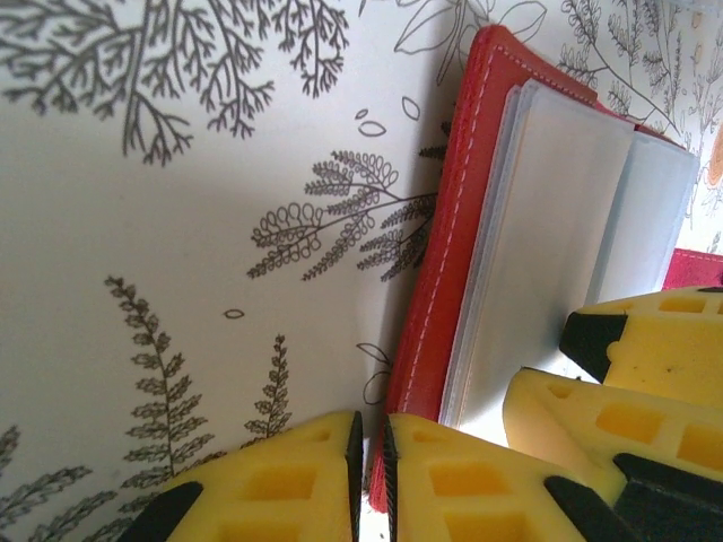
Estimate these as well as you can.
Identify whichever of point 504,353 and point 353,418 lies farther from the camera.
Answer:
Point 504,353.
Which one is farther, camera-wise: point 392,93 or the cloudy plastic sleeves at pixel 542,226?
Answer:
The cloudy plastic sleeves at pixel 542,226.
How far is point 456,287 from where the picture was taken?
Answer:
Roughly 9.4 cm.
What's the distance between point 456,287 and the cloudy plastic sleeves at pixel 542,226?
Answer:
Roughly 3.2 cm.
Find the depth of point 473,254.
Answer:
Roughly 9.4 cm.
